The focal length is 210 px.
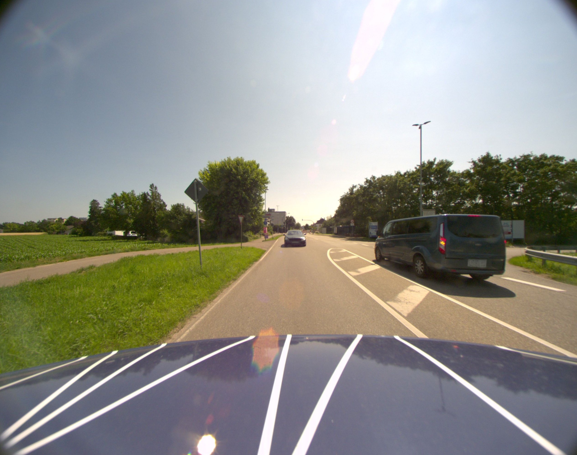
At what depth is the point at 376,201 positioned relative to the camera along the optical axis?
3377 cm

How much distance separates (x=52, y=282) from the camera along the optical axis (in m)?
7.27

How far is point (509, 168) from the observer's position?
2697 centimetres

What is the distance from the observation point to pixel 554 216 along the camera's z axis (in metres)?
31.0

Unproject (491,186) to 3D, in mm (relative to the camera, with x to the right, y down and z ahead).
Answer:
(25765, -5269, 26422)

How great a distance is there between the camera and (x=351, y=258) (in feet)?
38.5

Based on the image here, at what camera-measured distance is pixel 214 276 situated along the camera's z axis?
6.44 meters

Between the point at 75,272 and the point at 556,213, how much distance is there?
47.8 metres

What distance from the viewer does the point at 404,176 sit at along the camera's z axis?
31209mm

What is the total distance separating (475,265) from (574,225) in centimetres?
4489

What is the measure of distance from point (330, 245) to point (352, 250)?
15.2 ft

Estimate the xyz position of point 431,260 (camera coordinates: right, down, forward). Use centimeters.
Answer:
(407, 93, 589)

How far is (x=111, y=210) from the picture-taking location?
175 ft

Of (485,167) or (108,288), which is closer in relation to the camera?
(108,288)

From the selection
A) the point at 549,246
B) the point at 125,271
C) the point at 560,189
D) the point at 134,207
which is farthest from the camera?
the point at 134,207

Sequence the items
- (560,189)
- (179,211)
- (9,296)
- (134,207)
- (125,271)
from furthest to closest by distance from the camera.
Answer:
(134,207) → (179,211) → (560,189) → (125,271) → (9,296)

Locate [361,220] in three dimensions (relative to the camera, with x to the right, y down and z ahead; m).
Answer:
(13.35, -1.33, 38.29)

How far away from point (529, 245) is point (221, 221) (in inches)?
1462

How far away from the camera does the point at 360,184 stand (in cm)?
4812

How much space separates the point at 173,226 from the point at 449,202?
46.1 m

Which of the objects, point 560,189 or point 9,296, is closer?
point 9,296

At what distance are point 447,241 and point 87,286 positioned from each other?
35.8 feet

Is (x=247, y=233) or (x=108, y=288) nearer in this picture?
(x=108, y=288)
